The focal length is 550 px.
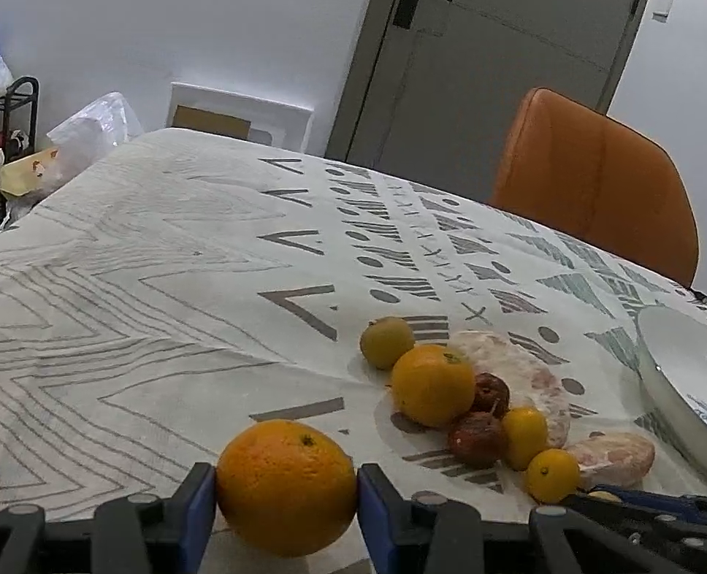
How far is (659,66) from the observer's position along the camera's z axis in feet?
4.739

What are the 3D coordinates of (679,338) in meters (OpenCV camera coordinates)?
(0.272, 0.034, 0.391)

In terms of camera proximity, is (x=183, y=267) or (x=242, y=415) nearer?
(x=242, y=415)

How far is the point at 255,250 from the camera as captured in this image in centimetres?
33.5

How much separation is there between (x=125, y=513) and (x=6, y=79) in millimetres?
1853

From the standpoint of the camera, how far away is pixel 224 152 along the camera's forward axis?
494mm

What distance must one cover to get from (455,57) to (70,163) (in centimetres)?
123.8

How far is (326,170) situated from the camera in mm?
519

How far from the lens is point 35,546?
2.82 inches

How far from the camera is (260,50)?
157.5cm

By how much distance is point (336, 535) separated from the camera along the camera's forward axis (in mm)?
134

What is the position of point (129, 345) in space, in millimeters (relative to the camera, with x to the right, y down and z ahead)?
(-98, 24, 223)

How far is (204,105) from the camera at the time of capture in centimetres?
161.0

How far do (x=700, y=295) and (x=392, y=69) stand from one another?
1287mm

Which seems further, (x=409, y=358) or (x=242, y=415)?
(x=409, y=358)

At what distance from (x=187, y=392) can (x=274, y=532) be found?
0.320 feet

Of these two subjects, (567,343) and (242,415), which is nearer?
(242,415)
